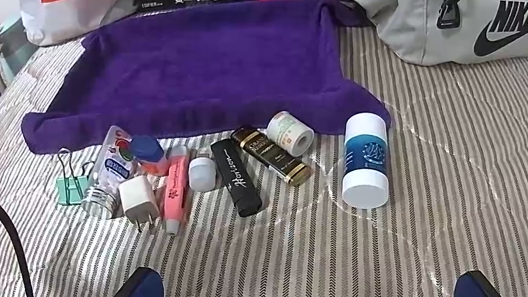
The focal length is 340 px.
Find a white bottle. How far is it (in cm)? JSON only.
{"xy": [365, 161], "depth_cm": 25.8}
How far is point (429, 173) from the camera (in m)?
0.292
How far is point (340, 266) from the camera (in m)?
0.241
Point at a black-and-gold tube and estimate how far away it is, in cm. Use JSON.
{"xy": [272, 156], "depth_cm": 29.1}
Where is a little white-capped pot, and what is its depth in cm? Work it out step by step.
Position in the image: (202, 174)
Opposite edges: (202, 155), (202, 191)
Span in the image = 191 - 155 = 36 px
True span ≈ 3.0 cm
Distance = focal length · true span / span in the image = 340 · 3.0 / 36 = 28.3 cm
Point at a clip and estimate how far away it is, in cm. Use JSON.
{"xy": [72, 184], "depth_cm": 26.9}
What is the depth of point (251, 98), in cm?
29.6
